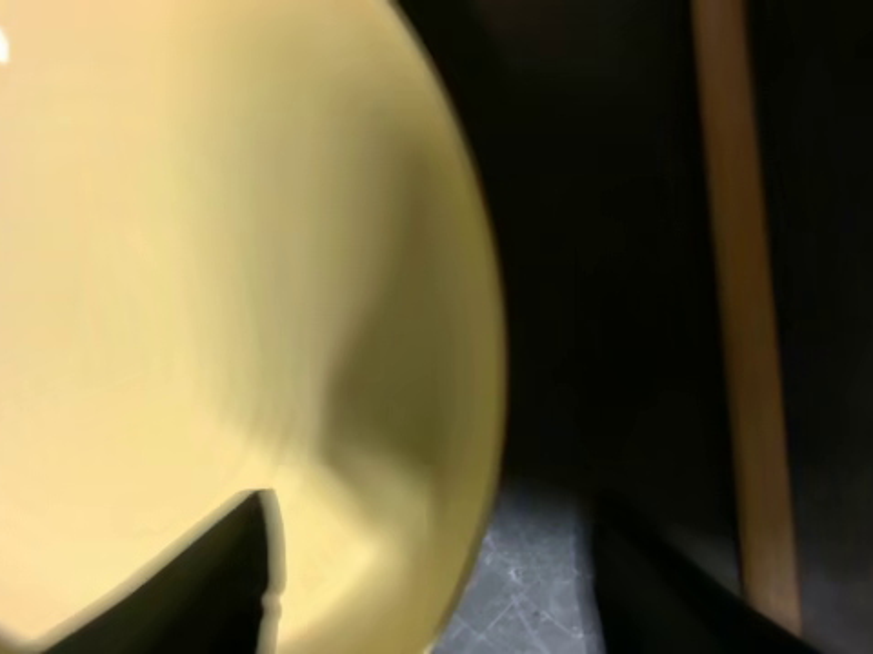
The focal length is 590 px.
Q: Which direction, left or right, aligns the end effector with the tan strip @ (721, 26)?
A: right
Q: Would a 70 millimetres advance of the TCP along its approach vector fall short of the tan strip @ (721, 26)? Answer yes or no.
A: No.
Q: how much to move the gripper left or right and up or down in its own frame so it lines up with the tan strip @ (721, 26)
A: Right: 47 millimetres; up: 75 millimetres.
